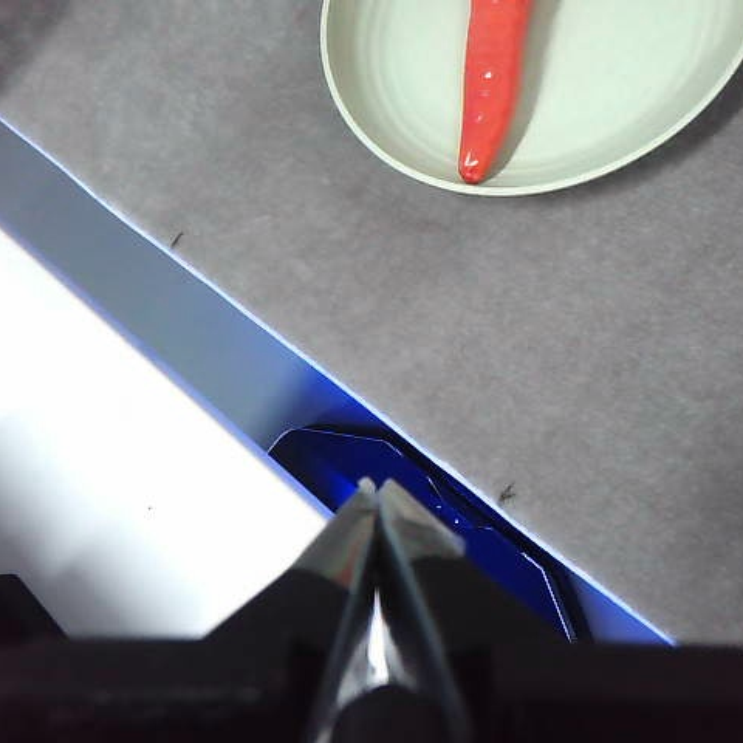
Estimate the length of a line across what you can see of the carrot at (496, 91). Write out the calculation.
True span ≈ 2.5 cm
Endpoints: (463, 88), (517, 94)
Span in the image = √((517 - 463)² + (94 - 88)²) = 54 px
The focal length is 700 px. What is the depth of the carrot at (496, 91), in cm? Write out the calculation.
Depth = focal length × true span / span in the image = 700 × 2.5 / 54 = 32.4 cm
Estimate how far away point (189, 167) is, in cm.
38.3
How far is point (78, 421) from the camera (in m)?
0.37
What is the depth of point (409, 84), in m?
0.35
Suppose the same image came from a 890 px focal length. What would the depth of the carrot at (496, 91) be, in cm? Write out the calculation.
Depth = focal length × true span / span in the image = 890 × 2.5 / 54 = 41.2 cm
